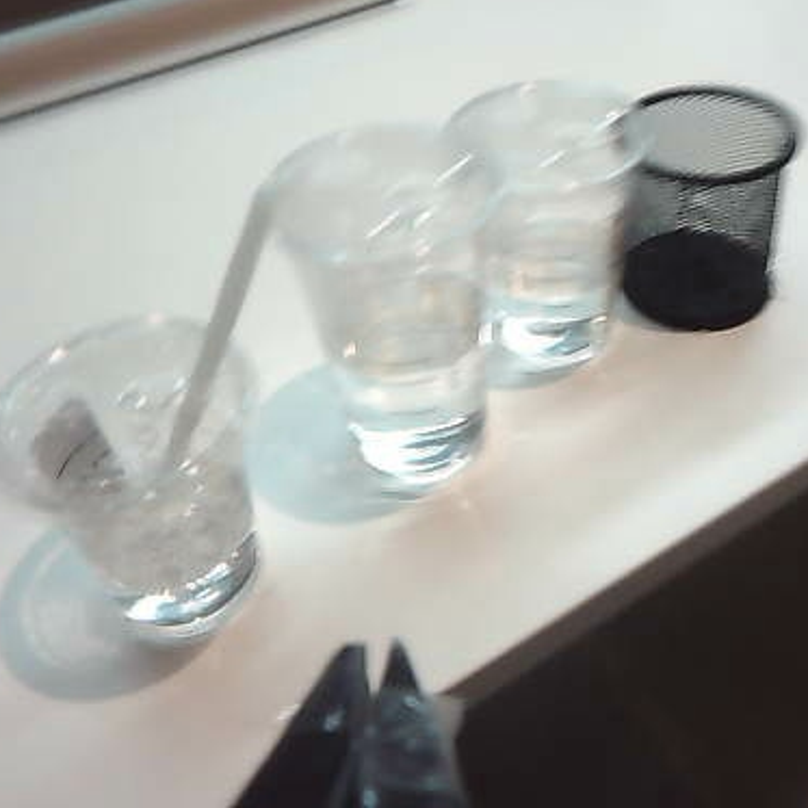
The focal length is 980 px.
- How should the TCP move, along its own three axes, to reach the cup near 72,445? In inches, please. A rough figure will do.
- 5 in left, 6 in down, 9 in forward
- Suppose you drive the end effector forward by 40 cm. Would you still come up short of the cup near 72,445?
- no
